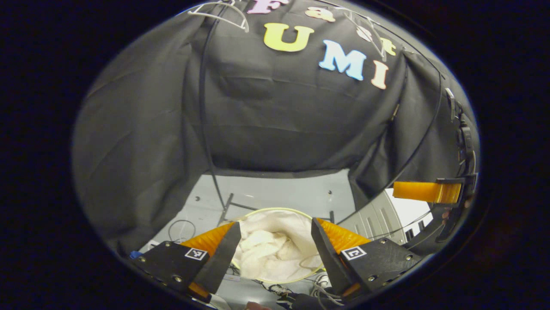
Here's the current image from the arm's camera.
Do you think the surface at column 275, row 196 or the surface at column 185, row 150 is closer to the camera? I'd say the surface at column 185, row 150.
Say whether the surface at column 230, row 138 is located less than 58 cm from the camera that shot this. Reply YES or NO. NO
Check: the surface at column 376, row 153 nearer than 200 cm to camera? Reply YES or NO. YES
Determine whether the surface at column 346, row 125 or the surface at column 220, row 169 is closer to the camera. The surface at column 346, row 125 is closest.
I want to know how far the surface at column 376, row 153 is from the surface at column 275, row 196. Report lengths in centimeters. Around 114 cm, point to point.
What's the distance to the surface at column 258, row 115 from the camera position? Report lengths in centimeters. 92 cm from the camera.
